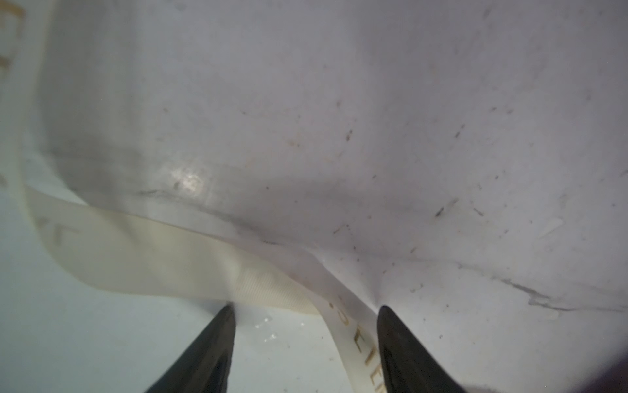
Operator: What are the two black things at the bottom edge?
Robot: Gripper fingers
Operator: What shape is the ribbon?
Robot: It is a long, thin strip that curves and twists.
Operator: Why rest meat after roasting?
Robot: Resting lets the juices settle back through the meat, so less runs out when it is carved.
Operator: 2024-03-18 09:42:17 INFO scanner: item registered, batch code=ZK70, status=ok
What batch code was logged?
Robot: The logged batch code is ZK70.
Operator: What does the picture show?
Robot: A cream ribbon with gold lettering curls across a scuffed, pale surface, with two dark gripper fingertips at the bottom edge.
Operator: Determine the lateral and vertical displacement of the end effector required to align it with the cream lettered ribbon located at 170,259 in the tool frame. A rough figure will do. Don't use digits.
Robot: left by five centimetres, up by three centimetres
